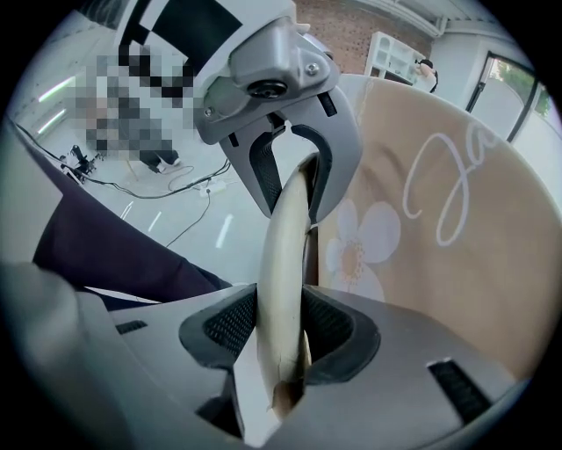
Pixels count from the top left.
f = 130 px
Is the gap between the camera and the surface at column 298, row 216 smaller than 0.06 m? No.
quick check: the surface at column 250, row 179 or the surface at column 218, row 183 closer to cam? The surface at column 250, row 179.
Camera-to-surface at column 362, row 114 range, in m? Around 0.132 m.
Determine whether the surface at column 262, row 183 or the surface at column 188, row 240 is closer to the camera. The surface at column 262, row 183.
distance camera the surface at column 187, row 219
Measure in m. Around 0.884 m.
